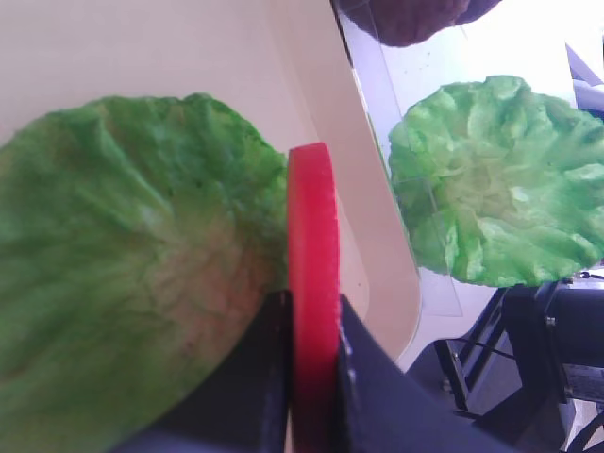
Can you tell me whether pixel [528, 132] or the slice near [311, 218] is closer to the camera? The slice near [311, 218]
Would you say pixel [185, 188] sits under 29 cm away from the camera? Yes
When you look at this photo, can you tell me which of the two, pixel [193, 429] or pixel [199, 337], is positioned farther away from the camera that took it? Pixel [199, 337]
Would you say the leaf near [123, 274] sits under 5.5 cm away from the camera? No
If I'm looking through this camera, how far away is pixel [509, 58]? 41.3 cm
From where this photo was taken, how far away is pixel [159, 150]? 13.6 cm
